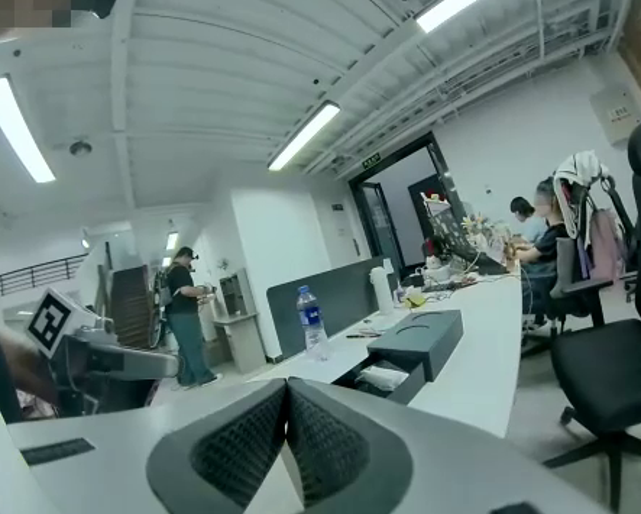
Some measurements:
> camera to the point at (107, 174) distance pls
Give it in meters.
1.769 m.
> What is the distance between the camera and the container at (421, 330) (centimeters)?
48.8 cm.
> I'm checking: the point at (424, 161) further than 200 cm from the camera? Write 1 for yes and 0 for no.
1
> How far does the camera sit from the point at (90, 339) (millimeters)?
144 mm.
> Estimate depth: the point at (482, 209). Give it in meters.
2.911 m.
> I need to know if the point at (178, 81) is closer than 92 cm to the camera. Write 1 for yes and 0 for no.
0
